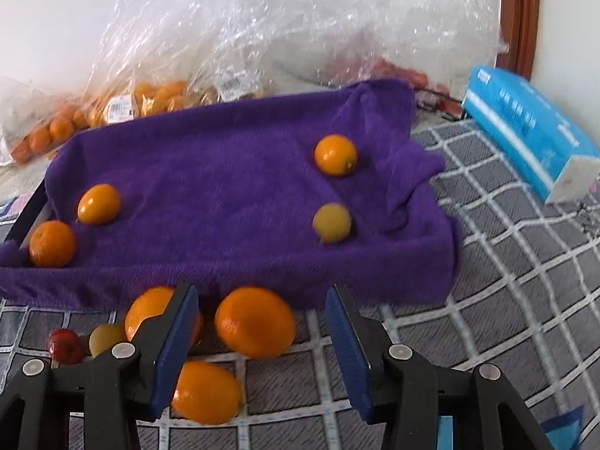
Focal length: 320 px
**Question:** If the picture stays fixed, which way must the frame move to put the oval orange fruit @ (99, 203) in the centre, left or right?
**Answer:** left

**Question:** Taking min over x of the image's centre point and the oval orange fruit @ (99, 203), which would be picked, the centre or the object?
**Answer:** the object

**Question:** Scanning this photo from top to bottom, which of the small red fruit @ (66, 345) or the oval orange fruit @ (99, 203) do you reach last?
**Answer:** the small red fruit

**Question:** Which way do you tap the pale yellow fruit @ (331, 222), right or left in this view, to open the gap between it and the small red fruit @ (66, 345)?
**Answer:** right

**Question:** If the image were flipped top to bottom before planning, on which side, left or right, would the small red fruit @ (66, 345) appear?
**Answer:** left

